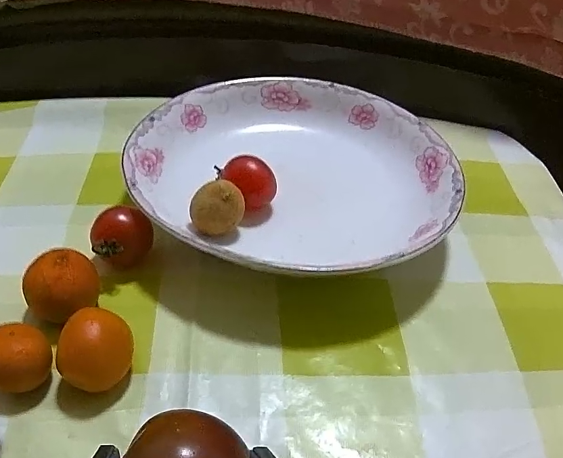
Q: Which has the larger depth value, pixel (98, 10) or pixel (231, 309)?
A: Pixel (98, 10)
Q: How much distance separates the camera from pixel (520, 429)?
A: ~0.181 meters
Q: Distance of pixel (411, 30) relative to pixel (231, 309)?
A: ~0.247 meters
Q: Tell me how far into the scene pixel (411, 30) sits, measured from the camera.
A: ~0.338 meters
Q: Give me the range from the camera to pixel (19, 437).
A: ~0.158 meters
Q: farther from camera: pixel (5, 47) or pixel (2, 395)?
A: Pixel (5, 47)
